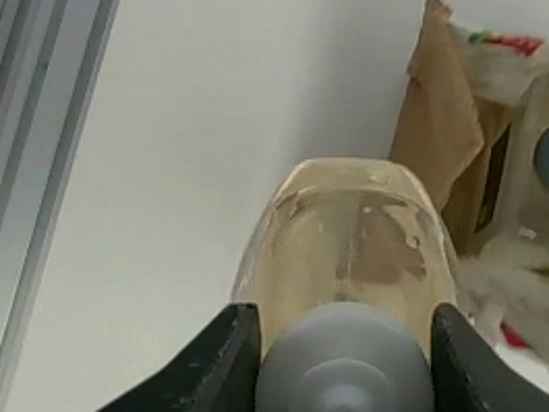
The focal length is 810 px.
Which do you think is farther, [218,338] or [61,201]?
[61,201]

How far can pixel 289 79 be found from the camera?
1.688ft

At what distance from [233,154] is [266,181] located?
1.07 inches

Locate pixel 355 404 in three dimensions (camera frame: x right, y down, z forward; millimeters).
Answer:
(13, 31, 127)

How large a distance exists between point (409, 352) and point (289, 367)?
0.067ft

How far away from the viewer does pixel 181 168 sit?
51.7 centimetres

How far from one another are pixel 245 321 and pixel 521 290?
0.284m

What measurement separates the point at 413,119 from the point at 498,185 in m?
0.117

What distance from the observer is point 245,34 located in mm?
521

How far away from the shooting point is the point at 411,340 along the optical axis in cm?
13.6

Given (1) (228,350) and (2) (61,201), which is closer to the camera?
(1) (228,350)

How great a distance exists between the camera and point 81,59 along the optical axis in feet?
1.789

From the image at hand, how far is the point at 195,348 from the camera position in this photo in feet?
0.394

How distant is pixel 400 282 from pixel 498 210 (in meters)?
0.197

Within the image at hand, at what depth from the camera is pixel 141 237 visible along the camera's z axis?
51.5 centimetres

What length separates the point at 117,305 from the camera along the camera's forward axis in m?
0.512

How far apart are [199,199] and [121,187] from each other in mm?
51

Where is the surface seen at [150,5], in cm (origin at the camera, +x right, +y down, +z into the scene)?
(-7.9, -13.0, 53.2)

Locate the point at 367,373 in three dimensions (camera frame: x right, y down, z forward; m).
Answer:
(0.015, 0.027, 0.129)

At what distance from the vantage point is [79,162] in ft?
1.724
